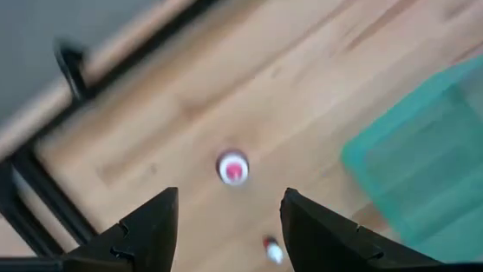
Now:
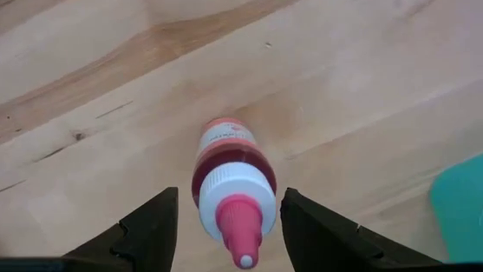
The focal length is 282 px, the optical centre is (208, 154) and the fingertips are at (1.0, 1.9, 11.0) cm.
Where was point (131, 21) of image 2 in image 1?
[171, 109]
